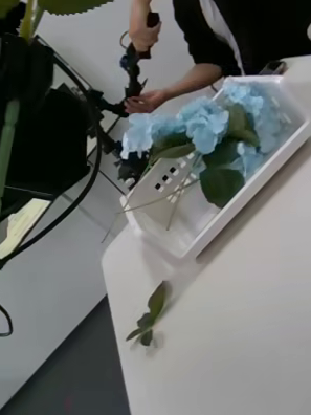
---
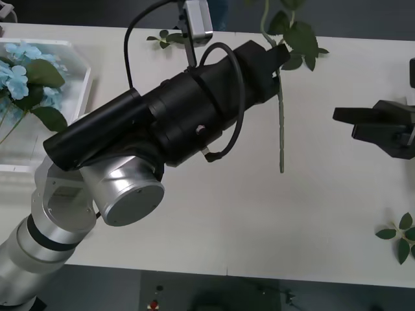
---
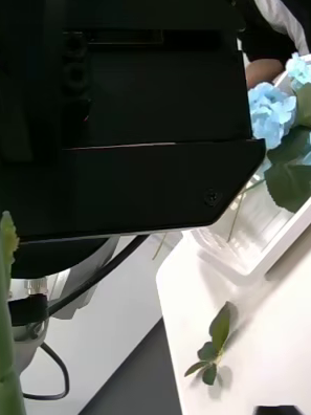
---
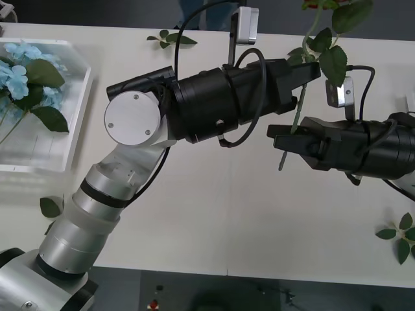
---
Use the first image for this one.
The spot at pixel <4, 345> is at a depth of 273.8 cm.
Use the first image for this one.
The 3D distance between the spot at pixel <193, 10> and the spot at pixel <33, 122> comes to 139.9 cm.
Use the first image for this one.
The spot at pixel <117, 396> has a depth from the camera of 201.0 cm.
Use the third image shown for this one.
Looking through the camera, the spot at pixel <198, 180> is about 9.4 cm away.
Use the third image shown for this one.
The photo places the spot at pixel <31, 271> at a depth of 15.2 cm.
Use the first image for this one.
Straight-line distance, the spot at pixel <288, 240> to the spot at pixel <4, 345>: 261.4 cm.
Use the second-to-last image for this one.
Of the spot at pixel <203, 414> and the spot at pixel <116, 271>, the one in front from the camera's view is the spot at pixel <203, 414>.
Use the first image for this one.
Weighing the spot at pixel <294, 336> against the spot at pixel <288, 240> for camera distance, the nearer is the spot at pixel <294, 336>.
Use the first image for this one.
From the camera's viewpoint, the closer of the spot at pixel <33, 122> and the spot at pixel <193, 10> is the spot at pixel <33, 122>.
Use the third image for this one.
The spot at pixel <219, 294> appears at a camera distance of 72.7 cm.
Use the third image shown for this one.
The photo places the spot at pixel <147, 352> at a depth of 262.2 cm.
